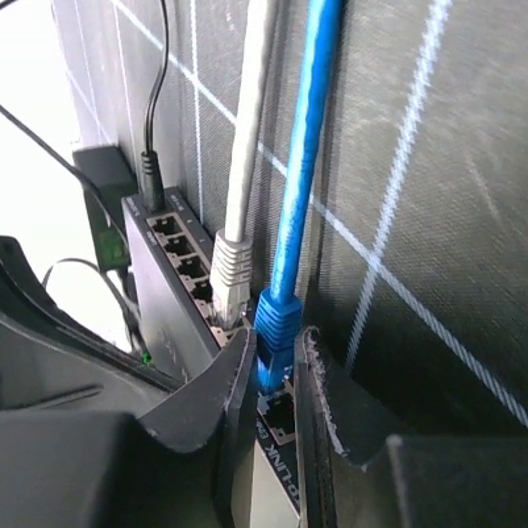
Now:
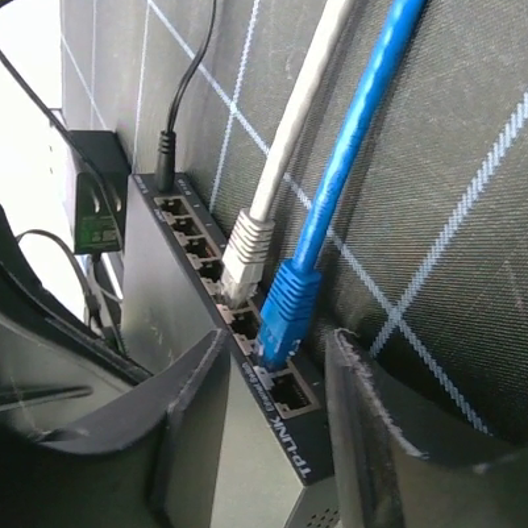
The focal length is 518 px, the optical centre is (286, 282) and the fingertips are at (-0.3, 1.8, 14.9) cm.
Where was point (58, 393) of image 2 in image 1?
[72, 393]
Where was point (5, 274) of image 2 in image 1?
[20, 293]
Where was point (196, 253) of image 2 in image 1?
[189, 273]
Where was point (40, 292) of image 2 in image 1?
[53, 310]
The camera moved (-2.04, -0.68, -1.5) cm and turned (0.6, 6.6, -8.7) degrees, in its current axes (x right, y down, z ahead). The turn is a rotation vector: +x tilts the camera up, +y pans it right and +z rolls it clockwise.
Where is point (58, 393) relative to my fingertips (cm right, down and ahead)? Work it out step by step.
Match in image 1: (72, 393)
Lens distortion: small
Corrected for the turn = (72, 393) rotated by (-0.6, -6.6, 8.7) degrees = (-18, 365)
Parallax in x = -18 - 58 = -76 px
Pixels from centre = -18 - 286 = -304 px
Depth = (focal length * move right - pixels from centre * move ahead) / parallax = (518 * (-2.04) - (-304) * (-1.5)) / (-76) = (-1056.72 - 456) / (-76) = -1512.72 / (-76) = 19.9 cm
Right of the camera = (x - centre x) * depth / focal length = (58 - 286) * 19.9 / 518 = -8.8 cm
Down from the camera = (y - centre y) * depth / focal length = (393 - 282) * 19.9 / 518 = 4.3 cm
Offset = (right, down, depth) - fingertips = (-8.8, 4.3, 19.9) - (-0.3, 1.8, 14.9) = (-8.5, 2.5, 5.0) cm
Between the fingers? no
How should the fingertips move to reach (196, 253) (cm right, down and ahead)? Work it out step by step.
Match in image 1: (189, 273)
Lens distortion: small
Corrected for the turn = (189, 273) rotated by (-0.6, -6.6, 8.7) degrees = (128, 259)
Parallax in x = 128 - 196 = -68 px
Pixels from centre = 128 - 286 = -158 px
Depth = (focal length * move right - pixels from centre * move ahead) / parallax = (518 * (-2.04) - (-158) * (-1.5)) / (-68) = (-1056.72 - 237) / (-68) = -1293.72 / (-68) = 19.0 cm
Right of the camera = (x - centre x) * depth / focal length = (196 - 286) * 19.0 / 518 = -3.3 cm
Down from the camera = (y - centre y) * depth / focal length = (253 - 282) * 19.0 / 518 = -1.1 cm
Offset = (right, down, depth) - fingertips = (-3.3, -1.1, 19.0) - (-0.3, 1.8, 14.9) = (-3.0, -2.9, 4.1) cm
Between the fingers? no
